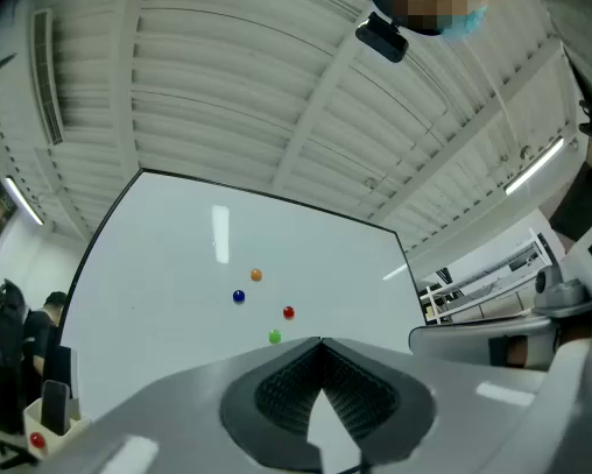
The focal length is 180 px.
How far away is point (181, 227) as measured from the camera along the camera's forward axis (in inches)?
18.15

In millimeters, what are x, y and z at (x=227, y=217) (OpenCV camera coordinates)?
(-210, -62, 536)

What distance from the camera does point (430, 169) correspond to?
5.303 feet

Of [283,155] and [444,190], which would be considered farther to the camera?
[444,190]

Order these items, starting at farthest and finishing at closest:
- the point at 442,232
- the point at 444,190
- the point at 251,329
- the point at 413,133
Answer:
the point at 442,232
the point at 444,190
the point at 413,133
the point at 251,329

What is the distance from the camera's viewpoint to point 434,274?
3.628 m

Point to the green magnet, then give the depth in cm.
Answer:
(274, 335), 38.1 cm

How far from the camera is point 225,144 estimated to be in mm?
1589

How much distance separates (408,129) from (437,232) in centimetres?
228.7

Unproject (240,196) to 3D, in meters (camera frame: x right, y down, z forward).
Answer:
(-0.192, -0.142, 0.604)

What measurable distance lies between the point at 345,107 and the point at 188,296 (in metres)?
1.695

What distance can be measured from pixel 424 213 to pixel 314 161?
1959 millimetres

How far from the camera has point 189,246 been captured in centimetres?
43.9

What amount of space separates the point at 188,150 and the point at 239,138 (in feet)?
1.837

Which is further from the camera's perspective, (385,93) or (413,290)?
(385,93)

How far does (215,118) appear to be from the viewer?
4.499 ft

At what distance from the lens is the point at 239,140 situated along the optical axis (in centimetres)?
156.1

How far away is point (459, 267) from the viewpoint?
2.997 m
